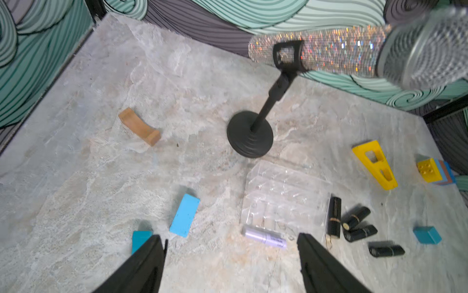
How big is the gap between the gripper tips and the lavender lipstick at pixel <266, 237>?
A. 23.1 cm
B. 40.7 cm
A
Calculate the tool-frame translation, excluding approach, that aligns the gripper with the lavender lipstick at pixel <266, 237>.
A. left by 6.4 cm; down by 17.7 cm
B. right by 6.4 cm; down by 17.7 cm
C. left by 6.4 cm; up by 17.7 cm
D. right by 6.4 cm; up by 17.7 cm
B
